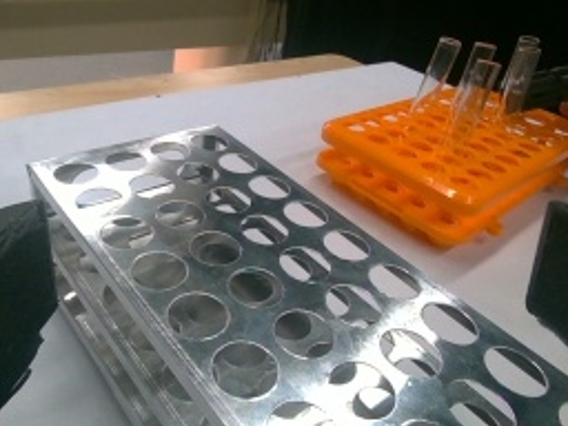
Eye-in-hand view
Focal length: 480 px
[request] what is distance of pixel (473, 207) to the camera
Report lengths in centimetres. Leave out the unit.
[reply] 30.0
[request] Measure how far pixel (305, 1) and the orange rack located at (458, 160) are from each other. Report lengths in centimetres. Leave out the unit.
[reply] 127.7
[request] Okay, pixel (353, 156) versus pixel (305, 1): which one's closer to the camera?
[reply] pixel (353, 156)
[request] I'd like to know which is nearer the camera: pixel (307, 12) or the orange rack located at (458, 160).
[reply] orange rack located at (458, 160)
